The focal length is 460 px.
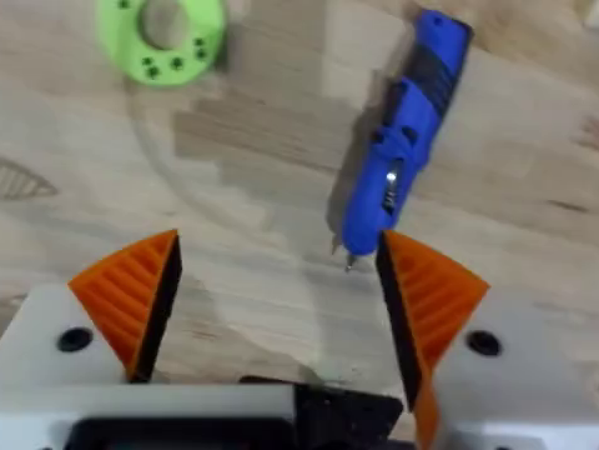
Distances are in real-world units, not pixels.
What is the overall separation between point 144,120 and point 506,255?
1.239 ft

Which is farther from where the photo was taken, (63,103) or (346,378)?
(346,378)

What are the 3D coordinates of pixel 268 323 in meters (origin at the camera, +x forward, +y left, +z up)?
(0.472, 0.032, -0.101)

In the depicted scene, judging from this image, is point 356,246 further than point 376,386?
No

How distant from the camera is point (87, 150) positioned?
1.188 ft

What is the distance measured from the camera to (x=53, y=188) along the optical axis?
0.37m

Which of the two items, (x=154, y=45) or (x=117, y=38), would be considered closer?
(x=117, y=38)

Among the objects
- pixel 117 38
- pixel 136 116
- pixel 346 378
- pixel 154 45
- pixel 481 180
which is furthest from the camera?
pixel 346 378

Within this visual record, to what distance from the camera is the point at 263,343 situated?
484 mm

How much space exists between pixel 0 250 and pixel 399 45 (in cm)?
38.3

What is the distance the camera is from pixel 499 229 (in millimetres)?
469

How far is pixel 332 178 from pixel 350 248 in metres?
0.06

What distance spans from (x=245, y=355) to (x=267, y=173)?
20.7 cm

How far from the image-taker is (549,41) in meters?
0.39

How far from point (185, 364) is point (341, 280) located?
0.19 metres

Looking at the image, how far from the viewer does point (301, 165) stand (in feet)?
1.32

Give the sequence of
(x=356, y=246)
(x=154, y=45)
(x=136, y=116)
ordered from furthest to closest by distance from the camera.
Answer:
(x=356, y=246) > (x=136, y=116) > (x=154, y=45)

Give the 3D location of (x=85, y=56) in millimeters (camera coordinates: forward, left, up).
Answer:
(331, 161, 127)

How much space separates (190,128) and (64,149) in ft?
0.34

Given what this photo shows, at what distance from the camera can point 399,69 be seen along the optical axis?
1.245ft

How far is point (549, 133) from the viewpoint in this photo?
16.96 inches

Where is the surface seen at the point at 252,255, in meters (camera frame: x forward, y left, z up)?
(0.434, 0.045, -0.029)

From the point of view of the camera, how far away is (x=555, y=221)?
477 mm
